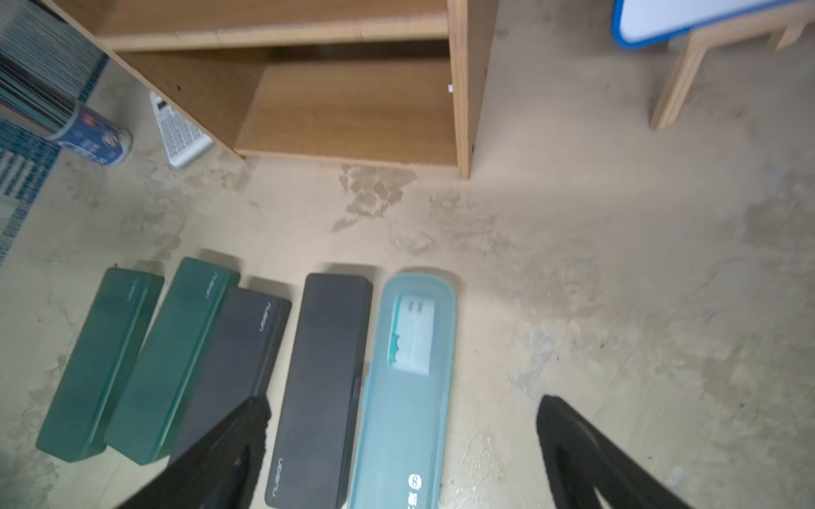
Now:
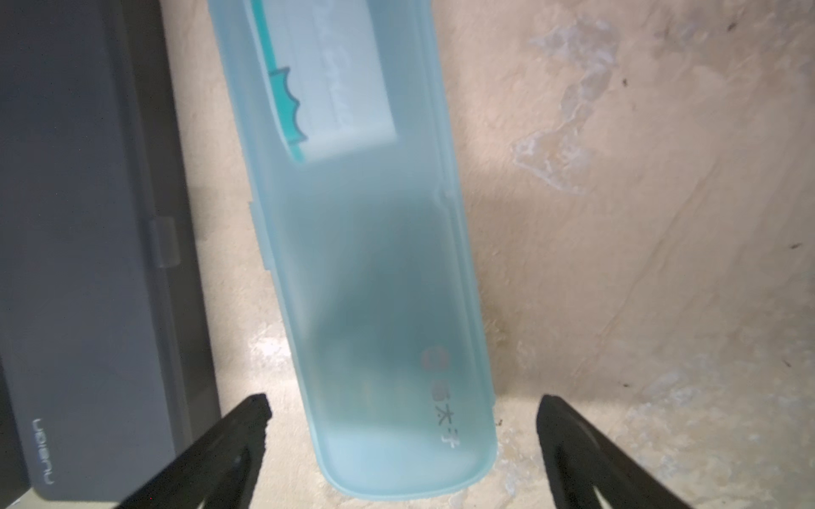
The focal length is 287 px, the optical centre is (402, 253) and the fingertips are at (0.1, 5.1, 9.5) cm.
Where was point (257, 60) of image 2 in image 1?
[389, 330]
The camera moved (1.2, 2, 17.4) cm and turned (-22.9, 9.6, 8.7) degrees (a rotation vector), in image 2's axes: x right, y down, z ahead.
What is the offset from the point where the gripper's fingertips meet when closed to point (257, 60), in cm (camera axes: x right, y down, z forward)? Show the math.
Same point in image 1: (389, 330)
Lens distortion: small, but non-square pixels can throw off triangulation
Depth ~ 9.7 cm
Right of the camera ~ -4.9 cm
Down from the camera ~ -6.1 cm
Offset = (right, down, depth) - fingertips = (-4.9, -6.1, 9.7) - (0.1, 5.1, 9.5) = (-5.0, -11.2, 0.2) cm
Between the fingers? no
